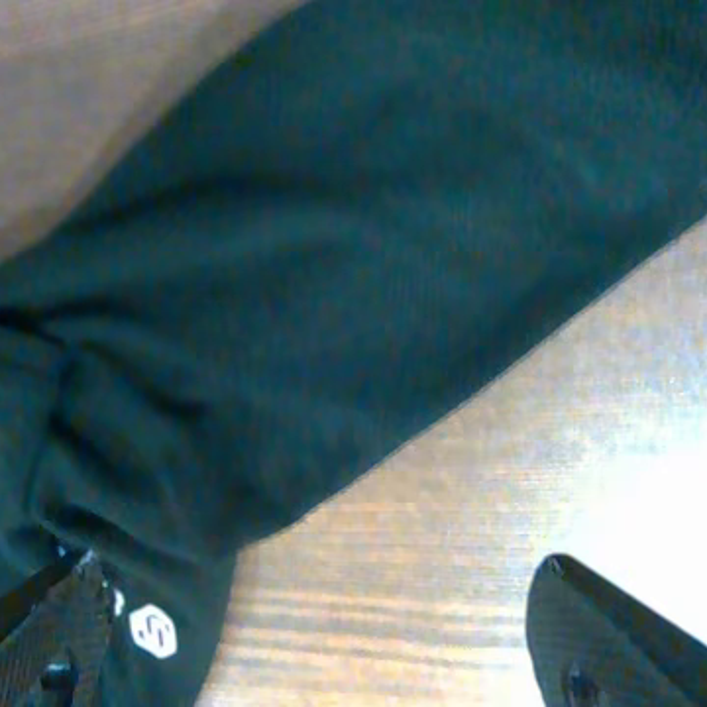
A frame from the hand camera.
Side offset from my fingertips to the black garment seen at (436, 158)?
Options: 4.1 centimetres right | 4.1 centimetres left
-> 4.1 centimetres right
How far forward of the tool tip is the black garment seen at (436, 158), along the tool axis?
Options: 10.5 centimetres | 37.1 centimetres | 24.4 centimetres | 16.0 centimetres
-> 16.0 centimetres
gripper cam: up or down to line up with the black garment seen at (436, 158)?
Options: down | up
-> up
